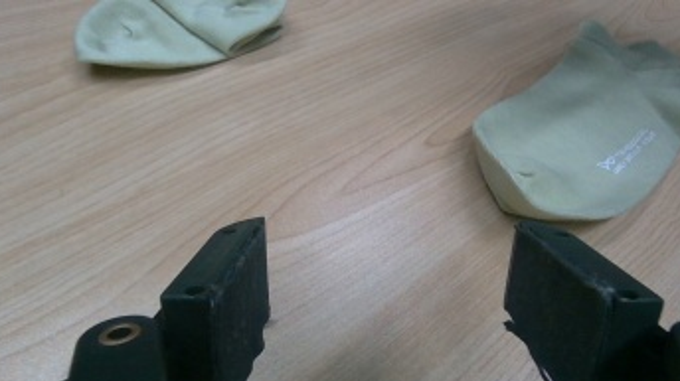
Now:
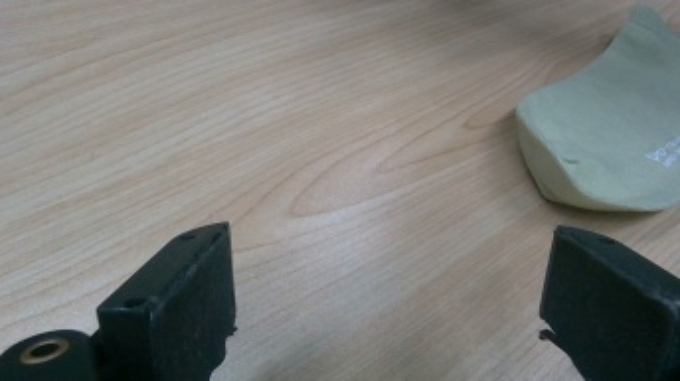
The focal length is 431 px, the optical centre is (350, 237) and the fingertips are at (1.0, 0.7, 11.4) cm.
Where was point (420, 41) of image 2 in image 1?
[381, 62]
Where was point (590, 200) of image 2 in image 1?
[544, 211]
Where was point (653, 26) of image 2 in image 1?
[601, 40]
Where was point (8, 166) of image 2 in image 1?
out of view
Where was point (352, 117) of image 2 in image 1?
[317, 140]
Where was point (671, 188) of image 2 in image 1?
[620, 195]
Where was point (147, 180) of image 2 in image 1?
[117, 213]
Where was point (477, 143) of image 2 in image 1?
[438, 160]
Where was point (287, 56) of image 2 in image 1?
[252, 82]
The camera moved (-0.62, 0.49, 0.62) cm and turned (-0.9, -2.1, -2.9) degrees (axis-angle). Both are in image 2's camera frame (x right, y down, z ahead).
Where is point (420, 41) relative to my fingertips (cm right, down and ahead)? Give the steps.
Same point in image 1: (381, 62)
Lens distortion: small
Corrected for the turn = (381, 62) rotated by (0.9, 2.1, 2.9) degrees = (406, 56)
Parallax in y = 56 − 41 = 15 px
Pixels from centre = 56 − 237 = -181 px
Depth = (focal length × move down − pixels from centre × move ahead) ÷ parallax = (431 × 0.49 − (-181) × 0.62) ÷ 15 = (211.19 − (-112.22)) ÷ 15 = 323.41 ÷ 15 = 21.6 cm
Right of the camera = (x − centre x) × depth ÷ focal length = (420 − 350) × 21.6 ÷ 431 = 3.5 cm
Down from the camera = (y − centre y) × depth ÷ focal length = (41 − 237) × 21.6 ÷ 431 = -9.8 cm
From the fingertips = (right, down, depth) − fingertips = (3.5, -9.8, 21.6) − (1.0, 0.7, 11.4) = (2.5, -10.5, 10.2) cm
Between the fingers? no
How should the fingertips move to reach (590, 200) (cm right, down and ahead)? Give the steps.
Same point in image 1: (544, 211)
Lens distortion: small
Corrected for the turn = (544, 211) rotated by (0.9, 2.1, 2.9) degrees = (565, 214)
Parallax in x = 565 − 590 = -25 px
Pixels from centre = 565 − 350 = 215 px
Depth = (focal length × move right − pixels from centre × move ahead) ÷ parallax = (431 × (-0.62) − 215 × 0.62) ÷ (-25) = (-267.22 − 133.3) ÷ (-25) = -400.52 ÷ (-25) = 16.0 cm
Right of the camera = (x − centre x) × depth ÷ focal length = (590 − 350) × 16.0 ÷ 431 = 8.9 cm
Down from the camera = (y − centre y) × depth ÷ focal length = (200 − 237) × 16.0 ÷ 431 = -1.4 cm
From the fingertips = (right, down, depth) − fingertips = (8.9, -1.4, 16.0) − (1.0, 0.7, 11.4) = (7.9, -2.1, 4.6) cm
Between the fingers? no
